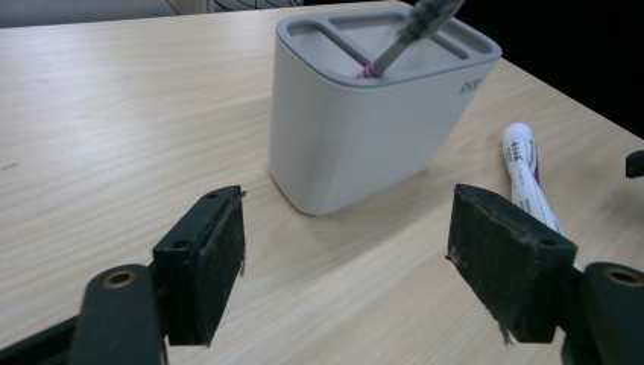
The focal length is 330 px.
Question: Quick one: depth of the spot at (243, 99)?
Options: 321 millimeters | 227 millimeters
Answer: 321 millimeters

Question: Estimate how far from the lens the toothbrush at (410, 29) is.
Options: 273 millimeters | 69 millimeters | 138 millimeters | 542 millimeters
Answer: 138 millimeters

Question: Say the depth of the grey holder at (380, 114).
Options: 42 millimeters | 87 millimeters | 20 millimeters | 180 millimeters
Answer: 180 millimeters

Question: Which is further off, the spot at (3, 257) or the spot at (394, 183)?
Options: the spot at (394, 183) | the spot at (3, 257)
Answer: the spot at (394, 183)

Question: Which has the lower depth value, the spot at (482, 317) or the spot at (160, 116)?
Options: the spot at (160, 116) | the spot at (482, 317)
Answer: the spot at (482, 317)

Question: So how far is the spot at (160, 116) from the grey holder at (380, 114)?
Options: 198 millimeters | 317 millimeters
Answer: 198 millimeters

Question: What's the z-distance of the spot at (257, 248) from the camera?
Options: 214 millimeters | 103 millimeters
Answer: 214 millimeters

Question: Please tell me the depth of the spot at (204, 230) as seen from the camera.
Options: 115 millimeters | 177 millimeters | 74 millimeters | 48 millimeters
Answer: 74 millimeters

